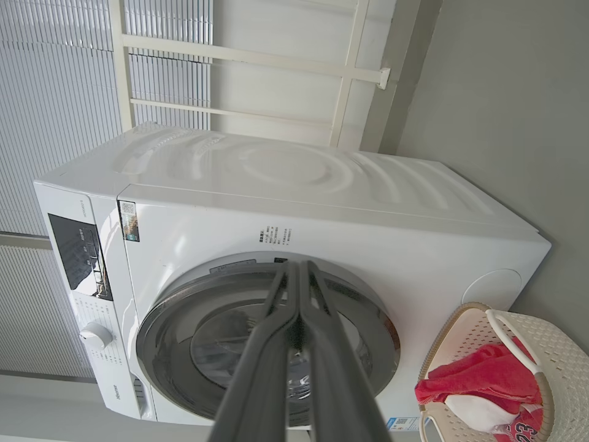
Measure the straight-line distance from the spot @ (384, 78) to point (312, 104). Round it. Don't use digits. One foot
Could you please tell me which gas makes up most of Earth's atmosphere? Nitrogen
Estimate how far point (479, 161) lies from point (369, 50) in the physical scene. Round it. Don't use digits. Three feet
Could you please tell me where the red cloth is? The red cloth is in the basket next to the washing machine.
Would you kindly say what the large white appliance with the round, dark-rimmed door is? It is a front-loading washing machine.
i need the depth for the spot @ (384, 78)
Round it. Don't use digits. Four feet
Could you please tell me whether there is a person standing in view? No, there isn't.
